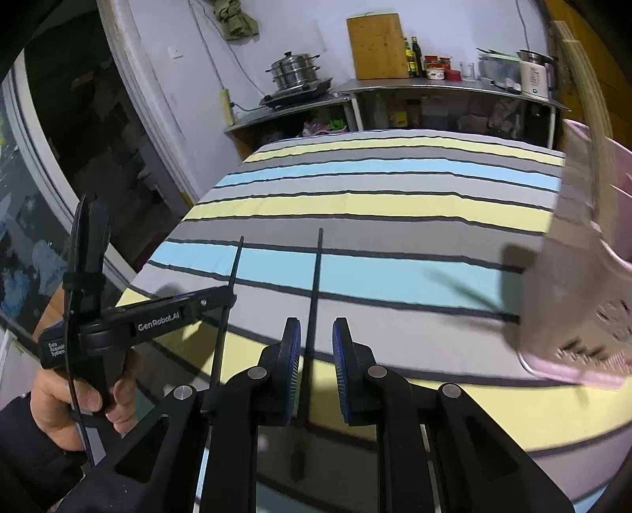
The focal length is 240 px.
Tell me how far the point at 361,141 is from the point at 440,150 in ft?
0.513

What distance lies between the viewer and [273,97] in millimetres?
1032

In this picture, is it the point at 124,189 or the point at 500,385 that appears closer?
the point at 500,385

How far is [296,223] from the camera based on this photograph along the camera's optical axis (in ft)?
0.941

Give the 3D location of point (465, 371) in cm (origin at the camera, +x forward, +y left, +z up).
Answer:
(12.7, -10.0, -7.0)

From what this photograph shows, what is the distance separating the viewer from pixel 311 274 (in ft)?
0.738

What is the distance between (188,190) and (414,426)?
4.788ft

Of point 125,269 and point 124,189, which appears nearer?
point 125,269

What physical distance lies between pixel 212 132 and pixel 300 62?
61.3 cm

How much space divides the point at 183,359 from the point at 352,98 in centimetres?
115.2

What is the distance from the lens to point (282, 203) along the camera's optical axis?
32.9cm

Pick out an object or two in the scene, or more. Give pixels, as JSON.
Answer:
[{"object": "pink basket", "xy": [572, 284]}]

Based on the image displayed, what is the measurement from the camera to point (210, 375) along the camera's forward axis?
0.179 meters

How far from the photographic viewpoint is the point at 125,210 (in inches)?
93.44

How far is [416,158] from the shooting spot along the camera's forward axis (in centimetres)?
32.1

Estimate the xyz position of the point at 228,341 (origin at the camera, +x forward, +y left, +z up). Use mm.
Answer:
(199, 75, -68)

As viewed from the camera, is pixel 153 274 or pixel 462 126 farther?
pixel 462 126

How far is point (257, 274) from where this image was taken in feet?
0.808
